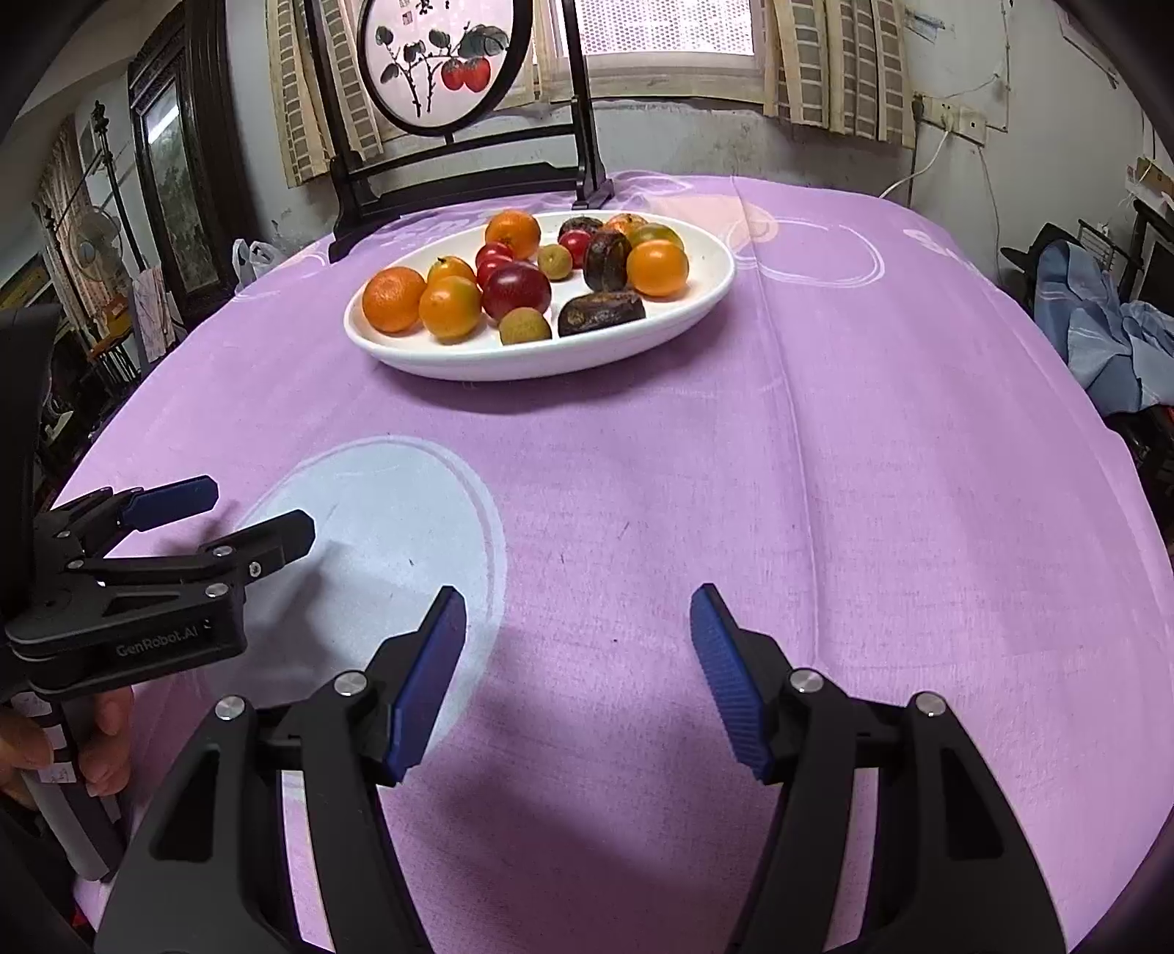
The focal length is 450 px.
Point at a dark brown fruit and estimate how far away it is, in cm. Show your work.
Position in the image: (601, 310)
Endpoints: (557, 319), (642, 301)
Apparent size = sqrt((642 - 557)^2 + (319 - 301)^2) = 87 px
Actual size: about 4.1 cm
Depth = focal length * actual size / apparent size = 450 * 4.1 / 87 = 21.2 cm
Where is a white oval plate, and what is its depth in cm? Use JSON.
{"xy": [475, 359], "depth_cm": 18.2}
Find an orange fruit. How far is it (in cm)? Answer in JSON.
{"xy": [393, 293], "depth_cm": 24.4}
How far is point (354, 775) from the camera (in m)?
0.05
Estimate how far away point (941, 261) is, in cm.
28.3
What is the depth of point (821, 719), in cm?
6.3
